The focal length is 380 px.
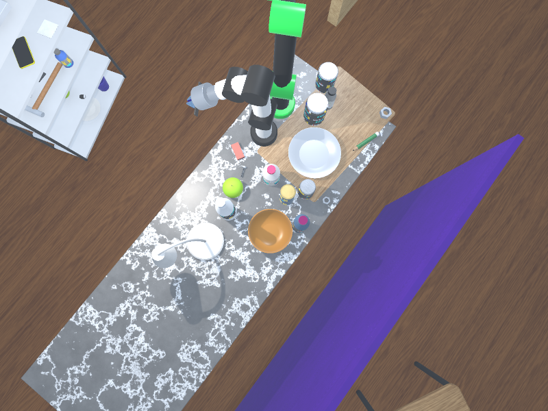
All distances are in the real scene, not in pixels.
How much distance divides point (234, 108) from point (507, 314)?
2.113 m

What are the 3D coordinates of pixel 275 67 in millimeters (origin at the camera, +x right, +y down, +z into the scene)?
(3, -444, 1214)

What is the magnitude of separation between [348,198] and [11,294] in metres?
2.135

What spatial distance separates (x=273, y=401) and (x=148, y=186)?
148.3 centimetres

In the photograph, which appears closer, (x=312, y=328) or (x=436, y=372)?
(x=312, y=328)

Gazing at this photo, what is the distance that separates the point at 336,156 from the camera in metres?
1.431

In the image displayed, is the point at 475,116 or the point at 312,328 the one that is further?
the point at 475,116

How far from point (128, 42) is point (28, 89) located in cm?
96.1

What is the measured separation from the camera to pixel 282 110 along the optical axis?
1441mm

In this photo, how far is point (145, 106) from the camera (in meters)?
2.471

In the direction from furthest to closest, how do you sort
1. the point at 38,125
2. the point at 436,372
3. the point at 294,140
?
the point at 436,372
the point at 38,125
the point at 294,140

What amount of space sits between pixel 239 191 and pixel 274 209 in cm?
14.2

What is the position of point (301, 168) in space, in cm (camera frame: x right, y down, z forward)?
(10.5, -14.1, 142.9)

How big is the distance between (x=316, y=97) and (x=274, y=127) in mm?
192

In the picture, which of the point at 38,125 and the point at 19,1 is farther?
the point at 38,125

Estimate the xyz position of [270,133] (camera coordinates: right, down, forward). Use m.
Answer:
(-0.012, -0.270, 1.423)

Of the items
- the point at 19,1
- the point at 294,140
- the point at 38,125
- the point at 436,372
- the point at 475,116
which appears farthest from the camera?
the point at 475,116

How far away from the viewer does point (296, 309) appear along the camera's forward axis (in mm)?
2269

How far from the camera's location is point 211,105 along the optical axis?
4.258 feet

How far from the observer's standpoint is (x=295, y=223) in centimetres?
127.8

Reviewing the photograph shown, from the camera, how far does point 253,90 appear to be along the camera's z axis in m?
1.037

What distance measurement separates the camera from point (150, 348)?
133.5 cm

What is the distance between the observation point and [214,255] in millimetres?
1370
